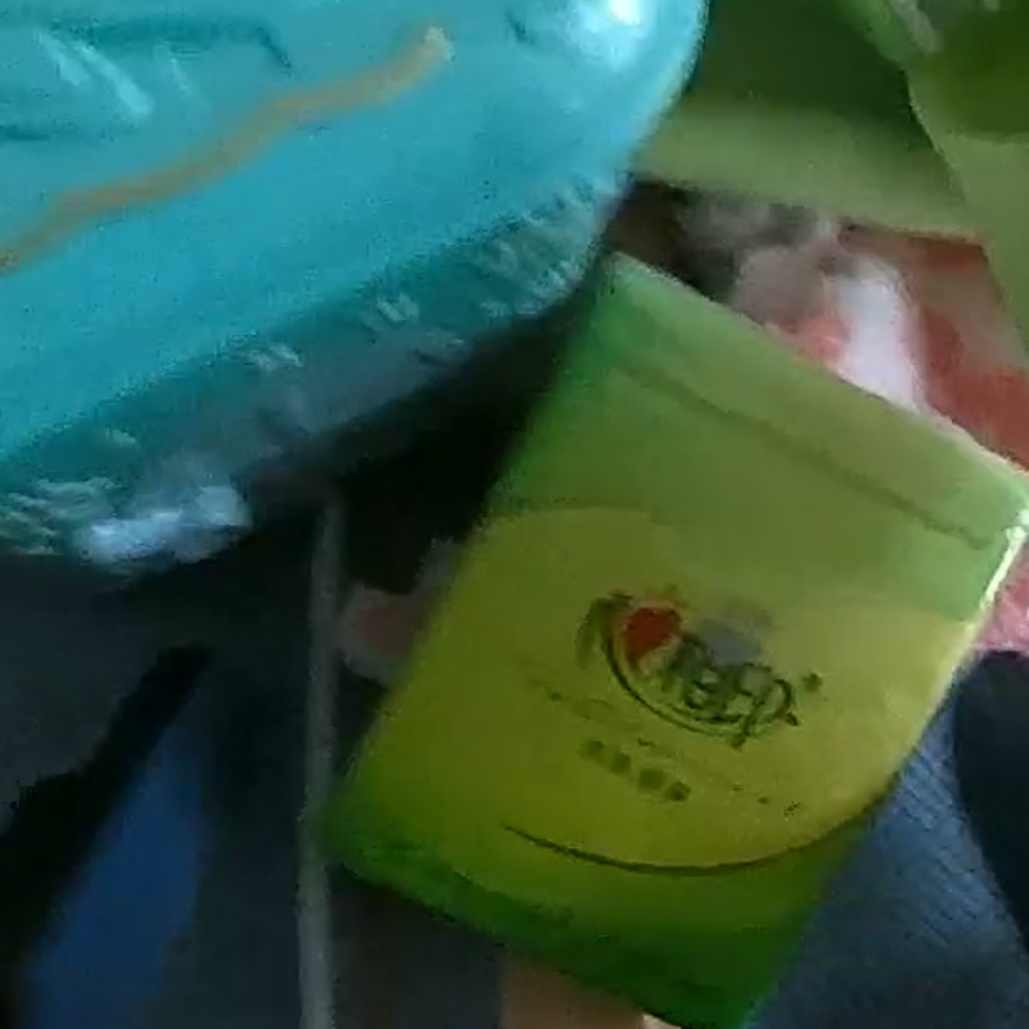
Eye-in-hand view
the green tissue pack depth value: 9.9 cm
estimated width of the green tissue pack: 4.4 cm
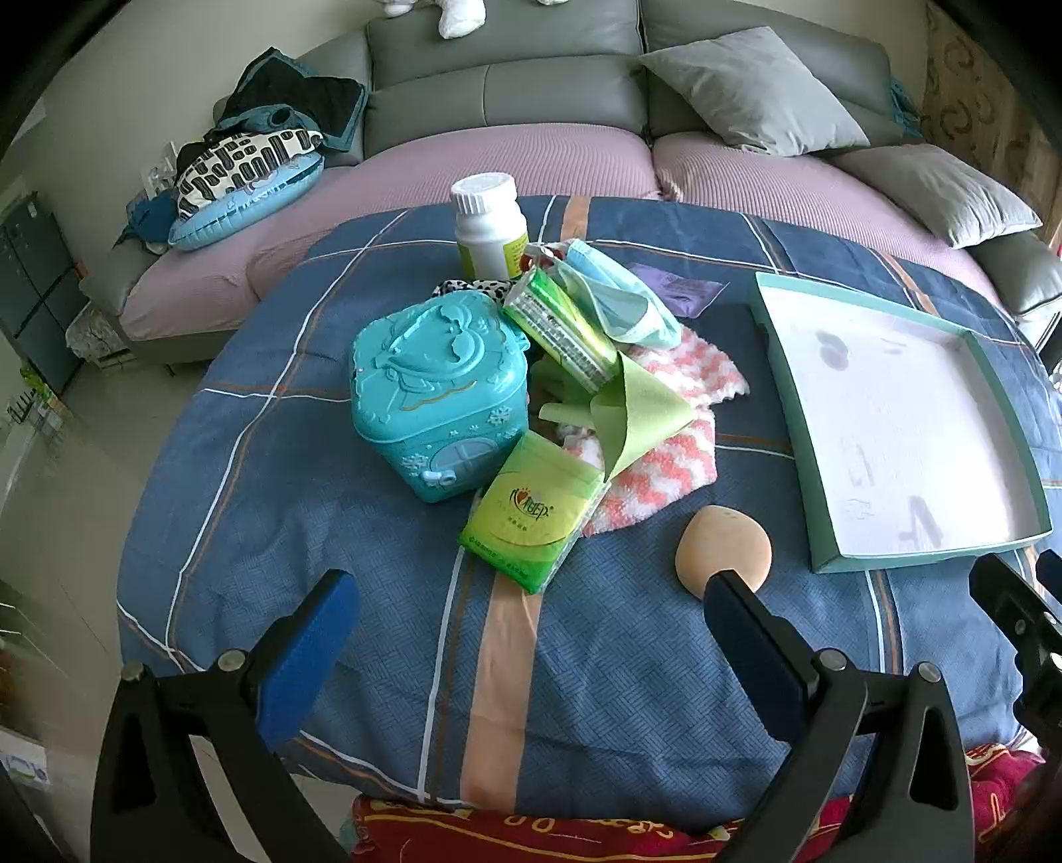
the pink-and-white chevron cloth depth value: 24.7 cm
